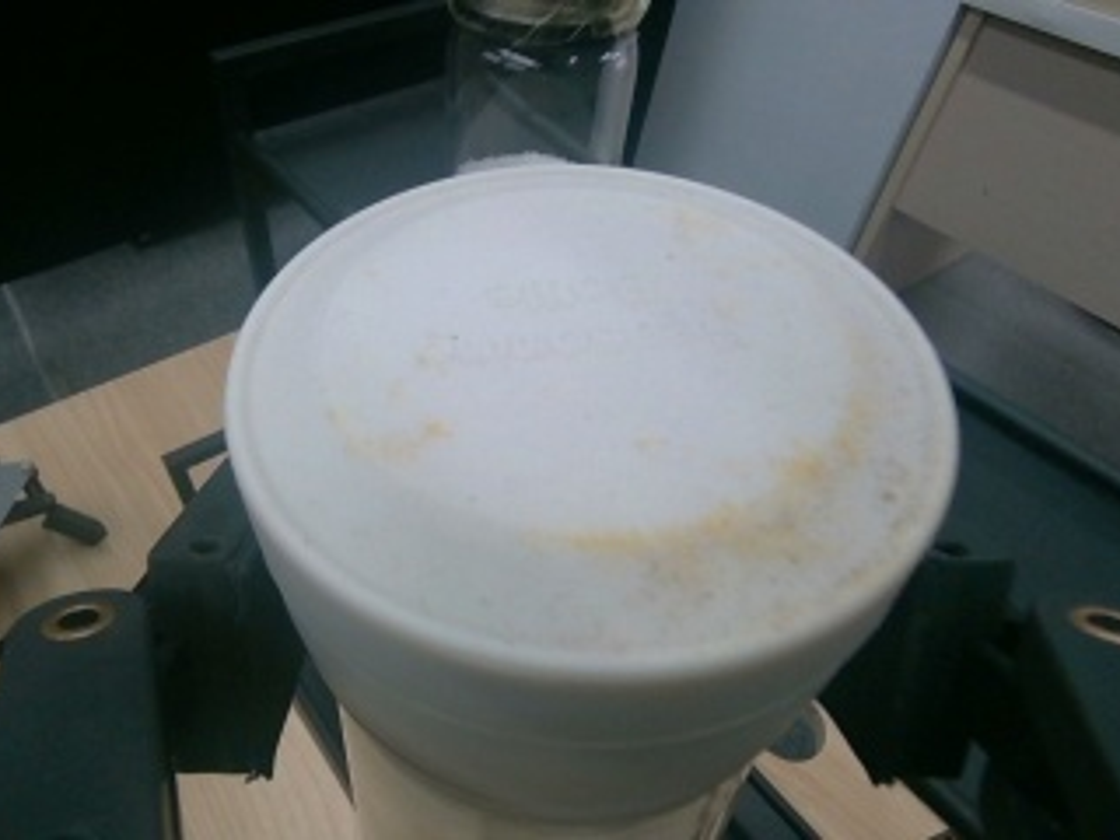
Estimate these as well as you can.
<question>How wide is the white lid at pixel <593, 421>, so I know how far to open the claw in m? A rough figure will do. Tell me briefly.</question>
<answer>I'd estimate 0.06 m.</answer>
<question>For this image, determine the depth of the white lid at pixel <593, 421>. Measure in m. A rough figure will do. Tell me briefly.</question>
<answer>Estimated at 0.06 m.</answer>
